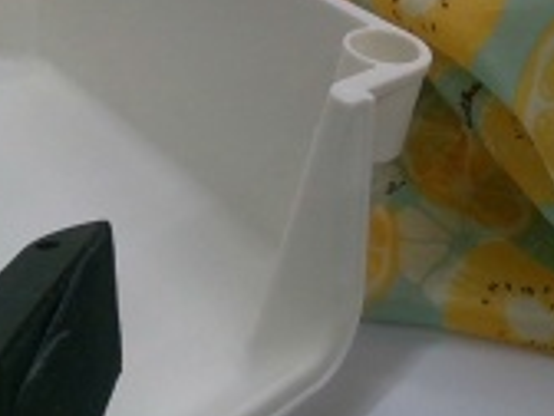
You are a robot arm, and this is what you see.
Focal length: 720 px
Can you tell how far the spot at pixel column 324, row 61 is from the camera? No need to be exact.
0.18 m
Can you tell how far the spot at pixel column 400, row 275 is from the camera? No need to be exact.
0.20 m
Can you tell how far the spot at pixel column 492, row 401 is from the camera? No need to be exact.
0.19 m
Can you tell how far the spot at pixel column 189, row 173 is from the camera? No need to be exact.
0.23 m
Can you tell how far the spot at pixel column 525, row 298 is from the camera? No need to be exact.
0.20 m
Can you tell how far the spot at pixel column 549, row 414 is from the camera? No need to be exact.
0.19 m
